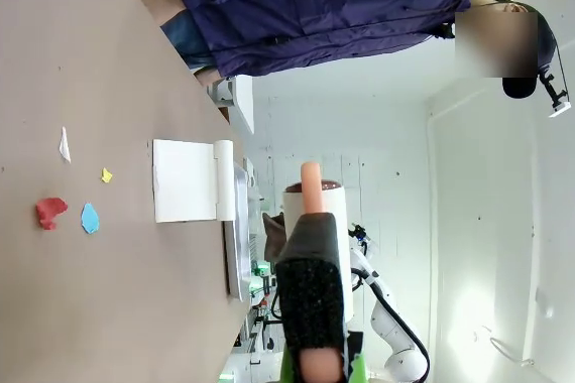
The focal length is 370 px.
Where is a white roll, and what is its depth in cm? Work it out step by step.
Location: (223, 147)
Opposite edges: (222, 140), (226, 219)
Apparent span = sqrt((226 - 222)**2 + (219 - 140)**2) = 79 px
Actual span ~ 10.6 cm
Distance = focal length * actual span / apparent span = 370 * 10.6 / 79 = 49.6 cm
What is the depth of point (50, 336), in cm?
20.4
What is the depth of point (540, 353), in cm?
211.2
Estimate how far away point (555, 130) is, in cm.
189.3
